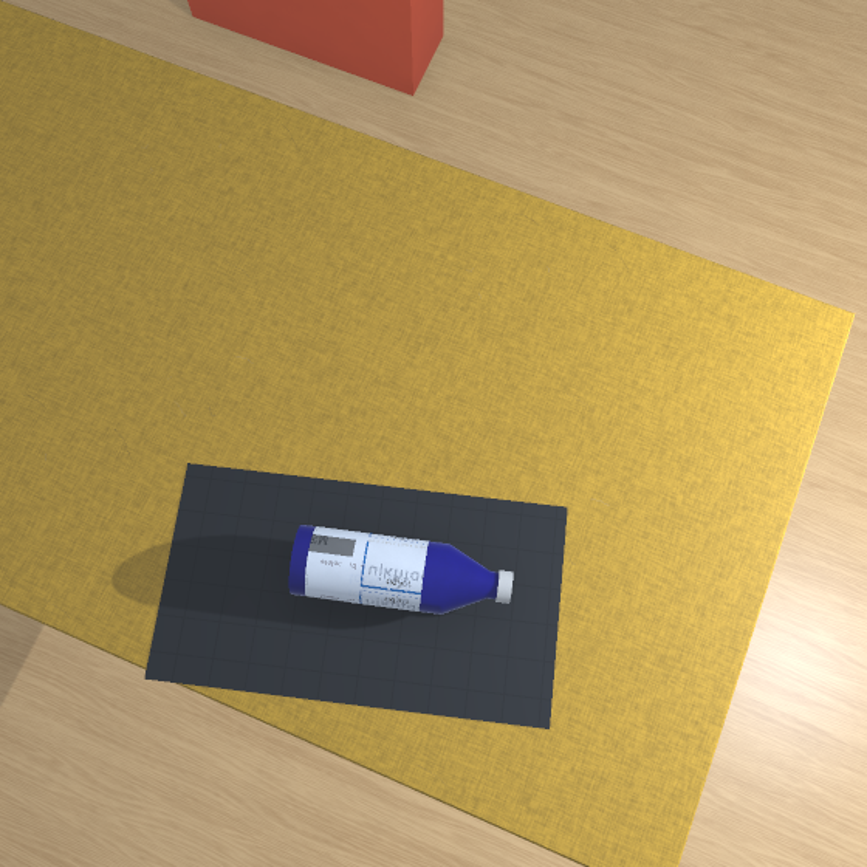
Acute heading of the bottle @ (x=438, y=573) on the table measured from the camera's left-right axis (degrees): 8 degrees
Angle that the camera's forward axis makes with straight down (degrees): 17 degrees
